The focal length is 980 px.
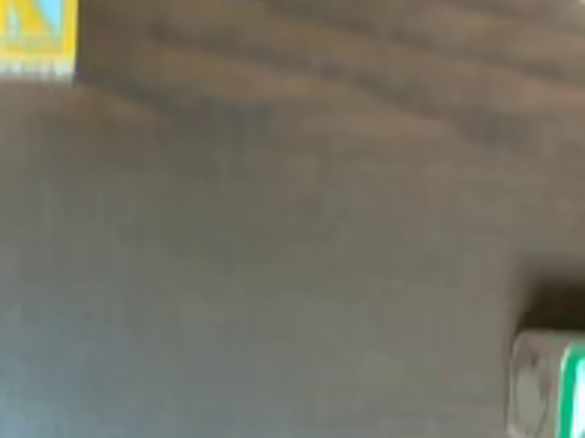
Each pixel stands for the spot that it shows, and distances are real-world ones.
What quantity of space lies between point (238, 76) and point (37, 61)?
6.1 cm

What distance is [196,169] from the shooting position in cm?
27.4

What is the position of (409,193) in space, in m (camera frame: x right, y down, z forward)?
(0.032, -0.007, 0.288)

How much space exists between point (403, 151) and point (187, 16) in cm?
7.2

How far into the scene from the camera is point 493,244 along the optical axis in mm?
294

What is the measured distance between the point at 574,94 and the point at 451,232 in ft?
0.174

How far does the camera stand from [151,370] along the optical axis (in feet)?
0.891

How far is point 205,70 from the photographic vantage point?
275mm

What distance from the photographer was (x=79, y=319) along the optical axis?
0.267m

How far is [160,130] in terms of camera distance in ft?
0.893

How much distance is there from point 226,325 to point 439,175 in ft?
0.244

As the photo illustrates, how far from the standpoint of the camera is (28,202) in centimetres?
26.4

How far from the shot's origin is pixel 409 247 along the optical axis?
28.9 centimetres

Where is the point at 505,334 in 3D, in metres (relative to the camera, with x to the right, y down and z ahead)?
(0.060, 0.034, 0.295)

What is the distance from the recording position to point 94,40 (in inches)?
10.54

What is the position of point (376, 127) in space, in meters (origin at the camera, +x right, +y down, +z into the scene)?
(0.022, -0.026, 0.286)
